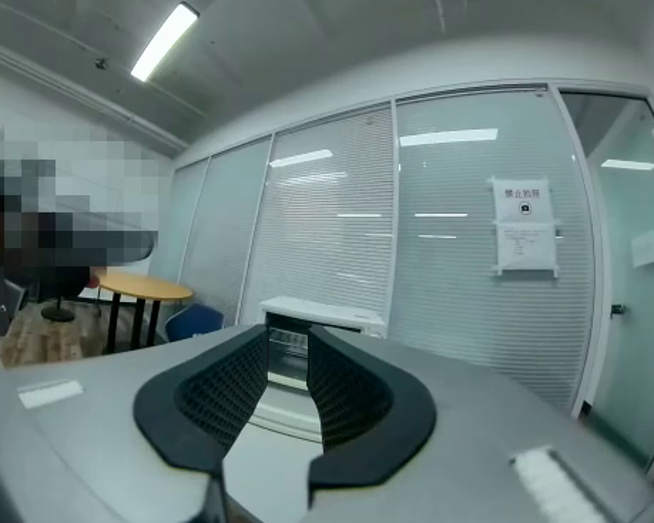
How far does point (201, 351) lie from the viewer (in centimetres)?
7.5

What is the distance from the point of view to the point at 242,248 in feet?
5.466

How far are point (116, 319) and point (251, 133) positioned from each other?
7.571 ft

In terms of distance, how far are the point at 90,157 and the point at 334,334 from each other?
142.36 inches

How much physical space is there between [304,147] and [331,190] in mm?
491

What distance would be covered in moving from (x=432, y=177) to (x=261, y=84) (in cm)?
225.1

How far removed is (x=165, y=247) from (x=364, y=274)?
2.571 m

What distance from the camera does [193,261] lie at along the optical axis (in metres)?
1.987

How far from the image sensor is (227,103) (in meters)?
2.211

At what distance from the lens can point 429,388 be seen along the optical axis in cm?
6.4

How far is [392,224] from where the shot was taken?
117.6 cm

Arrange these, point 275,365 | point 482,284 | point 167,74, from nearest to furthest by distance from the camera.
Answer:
1. point 275,365
2. point 482,284
3. point 167,74

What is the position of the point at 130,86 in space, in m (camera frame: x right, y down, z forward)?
(-2.719, -2.421, 1.610)

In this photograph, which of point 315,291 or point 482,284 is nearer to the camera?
point 482,284

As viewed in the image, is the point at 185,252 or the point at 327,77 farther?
the point at 185,252

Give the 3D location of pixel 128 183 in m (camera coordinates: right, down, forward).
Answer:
(-2.761, -1.021, 2.102)

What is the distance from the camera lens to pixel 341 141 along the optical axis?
54.71 inches

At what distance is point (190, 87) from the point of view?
2099 millimetres

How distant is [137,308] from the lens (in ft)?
4.452

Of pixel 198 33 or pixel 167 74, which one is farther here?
pixel 167 74

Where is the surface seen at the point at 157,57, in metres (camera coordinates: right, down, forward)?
(-1.491, -1.835, 1.029)

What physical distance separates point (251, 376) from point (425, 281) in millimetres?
1125

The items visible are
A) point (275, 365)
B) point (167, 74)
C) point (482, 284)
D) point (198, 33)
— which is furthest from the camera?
point (167, 74)
